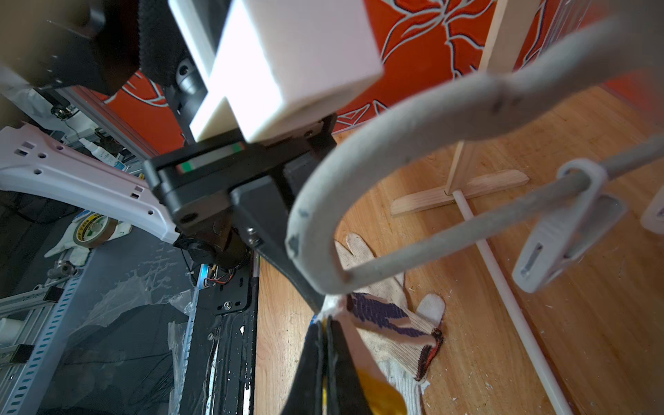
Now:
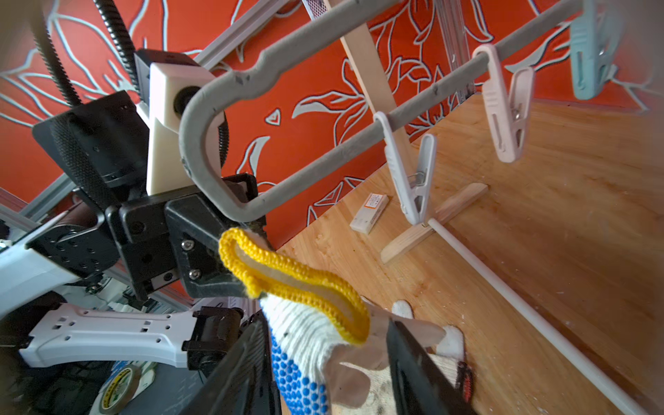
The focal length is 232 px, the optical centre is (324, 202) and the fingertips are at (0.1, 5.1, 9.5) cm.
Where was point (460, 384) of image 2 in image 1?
[430, 344]
